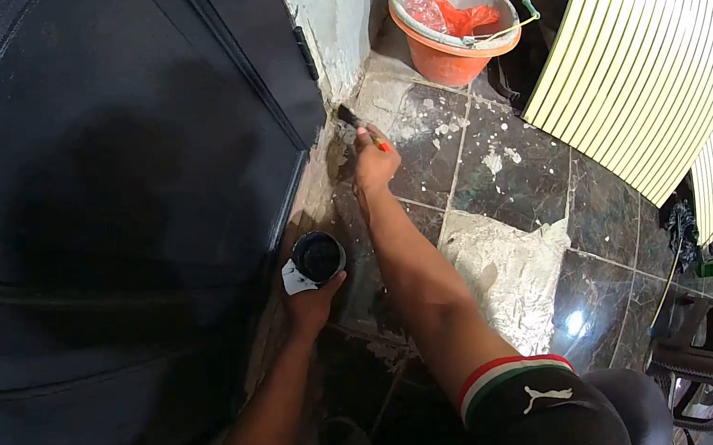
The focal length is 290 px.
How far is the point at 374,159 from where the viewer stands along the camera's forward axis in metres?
0.484

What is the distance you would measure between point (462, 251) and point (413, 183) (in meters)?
0.184

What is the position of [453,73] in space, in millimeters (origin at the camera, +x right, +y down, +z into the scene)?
(224, -336, 572)

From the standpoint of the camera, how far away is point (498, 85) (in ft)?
2.038

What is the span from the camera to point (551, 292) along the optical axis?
547 mm

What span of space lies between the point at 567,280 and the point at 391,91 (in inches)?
24.92

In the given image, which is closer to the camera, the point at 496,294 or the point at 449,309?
the point at 449,309

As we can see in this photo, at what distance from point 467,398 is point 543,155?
0.602m

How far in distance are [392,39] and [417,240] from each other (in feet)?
1.880

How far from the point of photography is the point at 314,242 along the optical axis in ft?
1.886

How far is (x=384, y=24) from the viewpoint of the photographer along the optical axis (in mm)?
655

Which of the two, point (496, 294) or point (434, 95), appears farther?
point (434, 95)

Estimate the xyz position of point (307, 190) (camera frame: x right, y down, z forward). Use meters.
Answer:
(-0.106, -0.068, 0.624)

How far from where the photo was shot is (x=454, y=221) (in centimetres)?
60.1

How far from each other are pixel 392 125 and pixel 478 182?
0.238 metres

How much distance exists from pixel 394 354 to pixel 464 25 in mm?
749

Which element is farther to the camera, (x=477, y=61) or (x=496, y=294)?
(x=496, y=294)

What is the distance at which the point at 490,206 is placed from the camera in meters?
0.596

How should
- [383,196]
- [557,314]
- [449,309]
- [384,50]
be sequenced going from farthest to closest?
[384,50]
[557,314]
[383,196]
[449,309]

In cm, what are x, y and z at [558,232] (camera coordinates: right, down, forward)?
(47.8, 3.1, 56.5)

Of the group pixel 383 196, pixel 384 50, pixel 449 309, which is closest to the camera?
pixel 449 309

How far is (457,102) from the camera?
634mm

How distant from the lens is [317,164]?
63.9 cm
